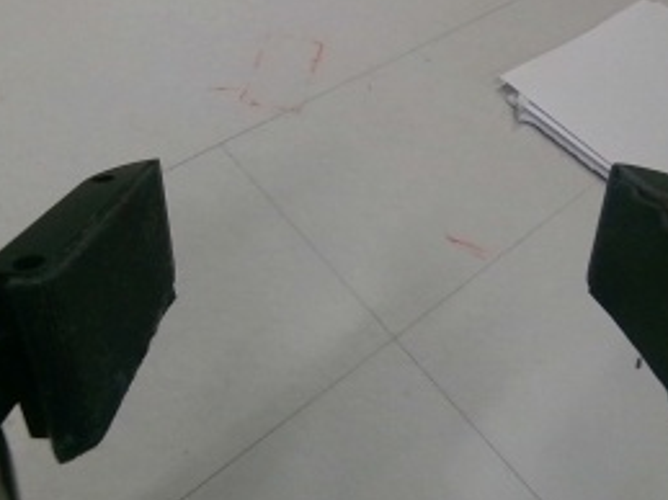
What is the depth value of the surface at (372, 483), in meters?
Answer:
0.14 meters, roughly.
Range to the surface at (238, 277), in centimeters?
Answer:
Maybe 17 centimeters.
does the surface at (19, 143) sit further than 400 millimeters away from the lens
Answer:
no
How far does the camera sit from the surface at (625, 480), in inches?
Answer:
I'd say 6 inches.
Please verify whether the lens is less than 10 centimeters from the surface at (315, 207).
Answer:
no
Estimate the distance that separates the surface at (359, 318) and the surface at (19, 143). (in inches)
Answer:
5 inches
